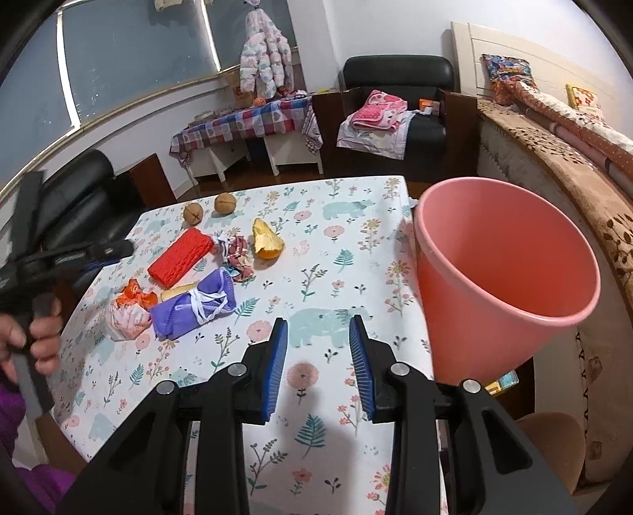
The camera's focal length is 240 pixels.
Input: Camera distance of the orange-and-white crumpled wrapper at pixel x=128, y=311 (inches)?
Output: approximately 7.5 in
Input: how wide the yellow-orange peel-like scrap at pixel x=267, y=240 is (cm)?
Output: approximately 3.1 cm
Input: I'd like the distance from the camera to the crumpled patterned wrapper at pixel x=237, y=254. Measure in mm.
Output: approximately 255 mm
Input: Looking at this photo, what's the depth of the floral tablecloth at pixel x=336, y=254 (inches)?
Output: approximately 9.9 in
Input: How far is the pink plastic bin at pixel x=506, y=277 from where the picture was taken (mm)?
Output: approximately 282 mm
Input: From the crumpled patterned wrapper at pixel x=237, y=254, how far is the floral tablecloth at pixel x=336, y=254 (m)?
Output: approximately 0.106 m
